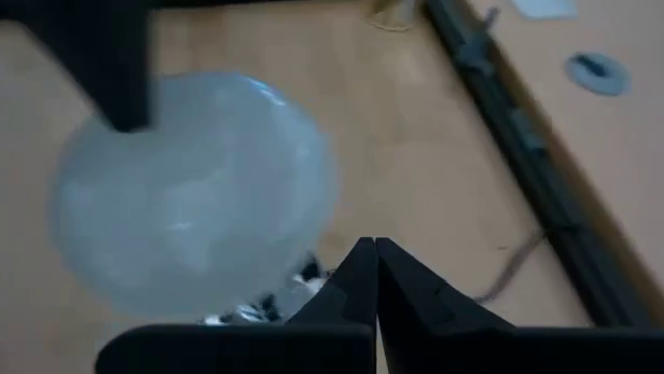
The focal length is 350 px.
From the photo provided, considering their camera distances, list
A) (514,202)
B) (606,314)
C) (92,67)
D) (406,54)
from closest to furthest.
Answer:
(92,67), (606,314), (514,202), (406,54)

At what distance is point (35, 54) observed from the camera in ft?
1.267

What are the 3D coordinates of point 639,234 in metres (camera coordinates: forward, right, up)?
(0.305, 0.276, -0.043)

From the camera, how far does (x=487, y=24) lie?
0.397 meters

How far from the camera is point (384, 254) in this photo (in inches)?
3.60

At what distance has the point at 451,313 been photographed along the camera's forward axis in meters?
0.061

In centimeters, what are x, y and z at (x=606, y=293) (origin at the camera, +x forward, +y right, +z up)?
(26.5, 21.4, -8.3)

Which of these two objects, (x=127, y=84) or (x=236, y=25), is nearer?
(x=127, y=84)

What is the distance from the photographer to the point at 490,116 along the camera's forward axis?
35.6 cm

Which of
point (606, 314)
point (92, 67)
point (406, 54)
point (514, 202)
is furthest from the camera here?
point (406, 54)

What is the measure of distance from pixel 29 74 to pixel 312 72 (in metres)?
0.293

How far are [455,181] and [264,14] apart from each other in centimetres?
31.3

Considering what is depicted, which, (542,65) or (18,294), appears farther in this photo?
(542,65)

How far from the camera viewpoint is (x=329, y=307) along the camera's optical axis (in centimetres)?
6.4

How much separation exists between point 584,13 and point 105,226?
620 mm

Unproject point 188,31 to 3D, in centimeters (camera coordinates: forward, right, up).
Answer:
(41.8, -17.0, 18.3)

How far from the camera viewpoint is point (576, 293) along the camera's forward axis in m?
0.277

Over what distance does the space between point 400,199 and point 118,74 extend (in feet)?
0.822

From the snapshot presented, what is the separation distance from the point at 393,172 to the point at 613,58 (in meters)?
0.351

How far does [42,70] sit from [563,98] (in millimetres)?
568

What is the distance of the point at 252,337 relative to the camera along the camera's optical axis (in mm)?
35

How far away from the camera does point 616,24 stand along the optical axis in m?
0.473

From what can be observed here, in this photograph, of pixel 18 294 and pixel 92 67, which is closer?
pixel 92 67
